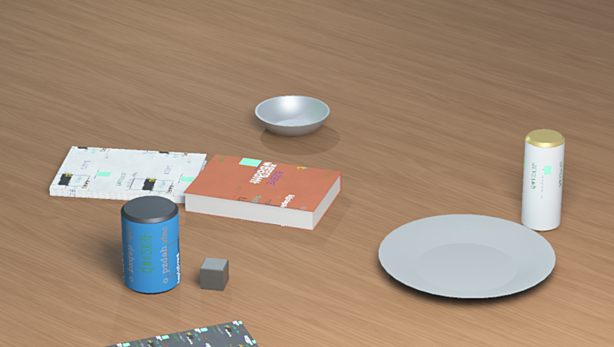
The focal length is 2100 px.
[request] From the camera, how far is the can near column 150, row 244? Round it.
[reply] 267 centimeters
[request] Where along the depth axis is the bowl near column 292, row 115, counting from the camera? Round it.
[reply] 319 centimeters
[request] please estimate depth for the book near column 126, row 173
Round it.
[reply] 300 centimeters
